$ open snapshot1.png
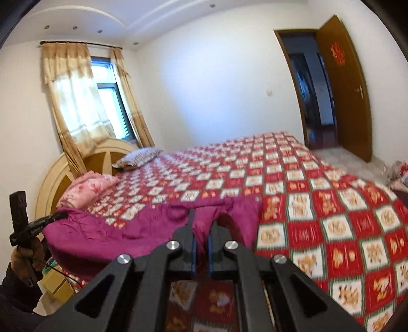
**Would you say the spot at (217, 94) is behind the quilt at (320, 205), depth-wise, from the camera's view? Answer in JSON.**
{"answer": true}

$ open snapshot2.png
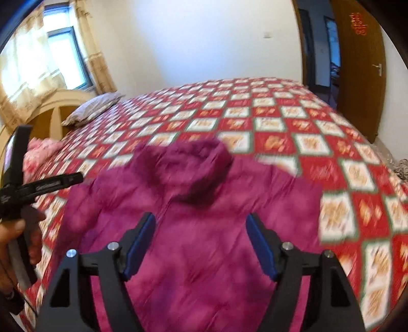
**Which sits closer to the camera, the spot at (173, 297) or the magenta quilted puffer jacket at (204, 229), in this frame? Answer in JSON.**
{"answer": "spot at (173, 297)"}

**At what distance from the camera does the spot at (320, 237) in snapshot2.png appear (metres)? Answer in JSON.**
{"answer_m": 0.15}

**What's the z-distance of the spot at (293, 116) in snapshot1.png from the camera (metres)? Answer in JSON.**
{"answer_m": 2.13}

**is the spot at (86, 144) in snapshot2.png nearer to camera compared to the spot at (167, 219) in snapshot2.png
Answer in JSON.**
{"answer": false}

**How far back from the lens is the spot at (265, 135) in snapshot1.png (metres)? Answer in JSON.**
{"answer_m": 1.45}

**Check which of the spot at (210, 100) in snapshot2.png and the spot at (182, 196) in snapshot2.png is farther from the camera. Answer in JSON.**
{"answer": "spot at (210, 100) in snapshot2.png"}

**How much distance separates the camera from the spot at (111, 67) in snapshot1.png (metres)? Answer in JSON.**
{"answer_m": 1.92}

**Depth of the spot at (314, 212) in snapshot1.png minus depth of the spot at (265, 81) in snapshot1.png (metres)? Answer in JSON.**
{"answer_m": -1.68}

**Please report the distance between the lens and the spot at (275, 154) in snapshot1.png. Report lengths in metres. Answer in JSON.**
{"answer_m": 0.90}

